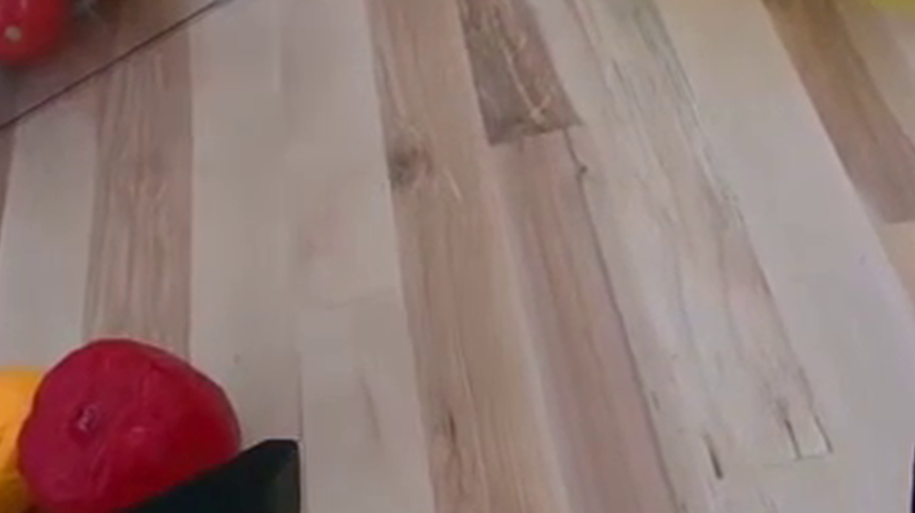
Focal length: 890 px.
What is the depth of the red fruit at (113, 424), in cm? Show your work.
Physical span ≈ 6.2 cm
Edge pixels: (19, 471), (205, 379)
Span in the image = √((205 - 19)² + (471 - 379)²) = 208 px
Distance = focal length · physical span / span in the image = 890 · 6.2 / 208 = 26.5 cm
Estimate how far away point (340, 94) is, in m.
0.404
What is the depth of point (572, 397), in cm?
31.1
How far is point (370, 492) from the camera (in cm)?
30.5
